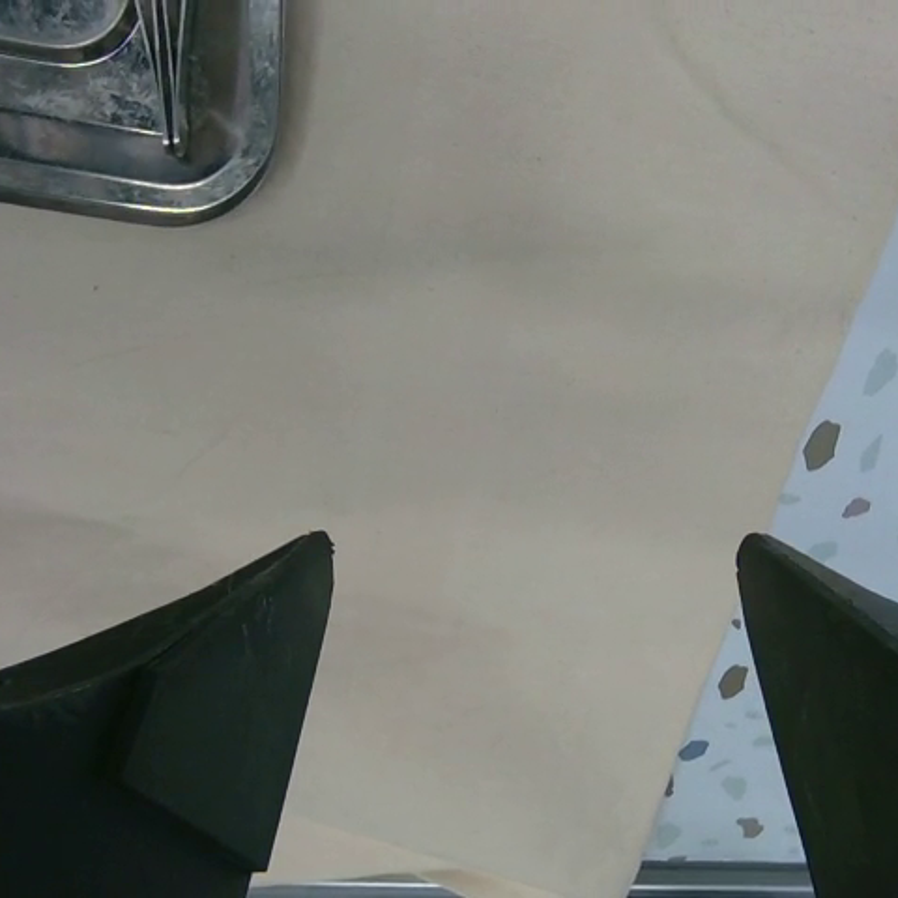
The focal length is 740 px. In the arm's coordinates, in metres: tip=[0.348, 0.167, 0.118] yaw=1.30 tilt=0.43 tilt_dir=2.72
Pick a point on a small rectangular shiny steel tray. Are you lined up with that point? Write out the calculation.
Small rectangular shiny steel tray: at (128, 111)
Spot straight below the gripper: (514, 374)
Offset right in the picture: about -0.104 m
Offset up in the picture: about 0.080 m
Picture right, in the arm's axes = (cos(yaw), sin(yaw)) = (cos(1.30), sin(1.30)) = (0.267, 0.964)
Picture up, in the arm's axes = (-sin(yaw), cos(yaw)) = (-0.964, 0.267)
Move = offset right * picture right + offset up * picture up = -0.104 * (0.267, 0.964) + 0.080 * (-0.964, 0.267) = (-0.105, -0.079) m
New position = tip + move = (0.348, 0.167) + (-0.105, -0.079) = (0.243, 0.088) m
Distance to move = sqrt((-0.105)^2 + (-0.079)^2) = 0.131 m
Lined up (within 0.02 m)? 0.131 >= 0.02, so no
